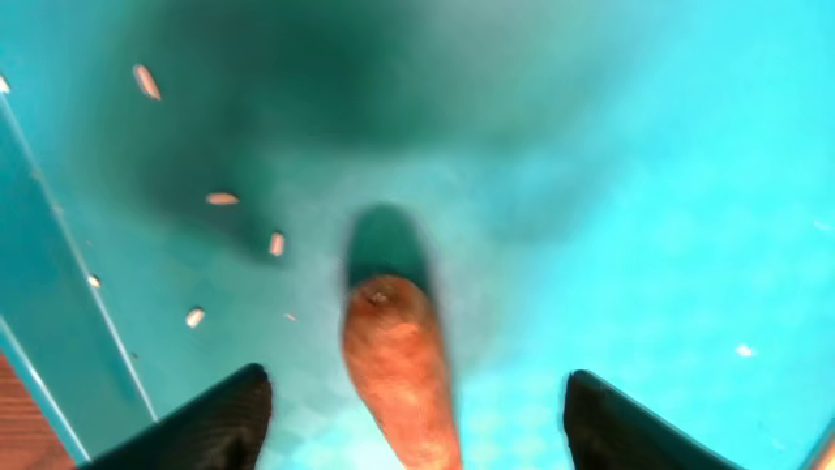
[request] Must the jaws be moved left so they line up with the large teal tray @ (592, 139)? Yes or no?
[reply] No.
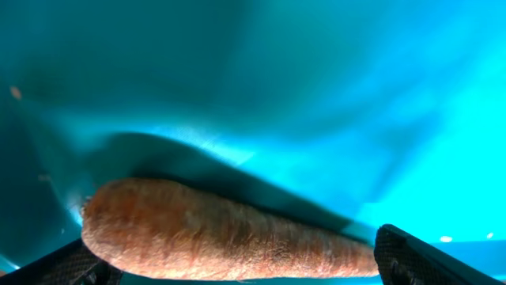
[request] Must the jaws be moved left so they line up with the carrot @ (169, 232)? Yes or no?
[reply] Yes.
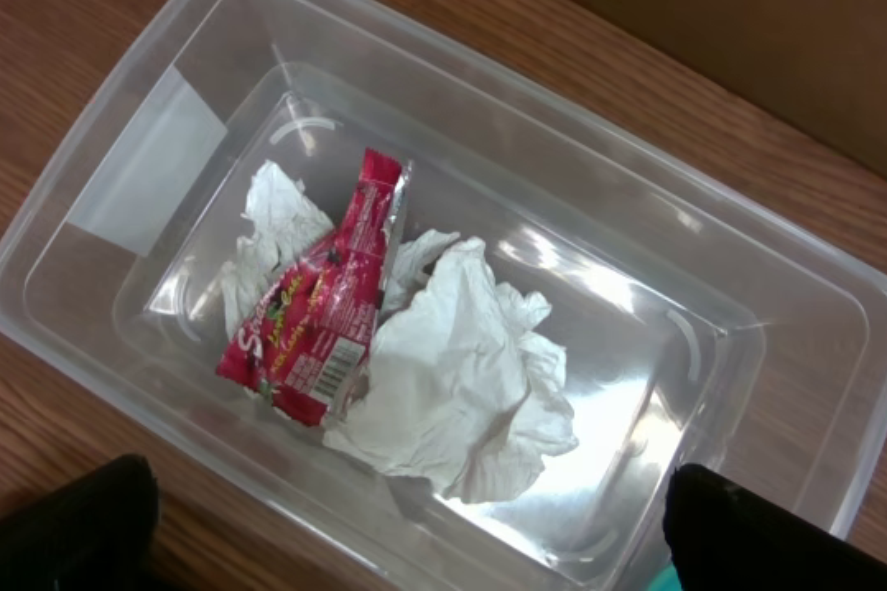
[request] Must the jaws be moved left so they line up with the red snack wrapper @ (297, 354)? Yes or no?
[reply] Yes.
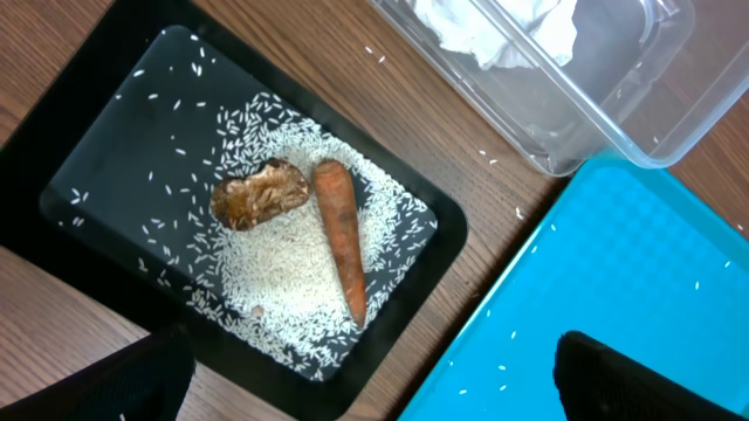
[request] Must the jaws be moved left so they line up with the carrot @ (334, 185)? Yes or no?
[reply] Yes.
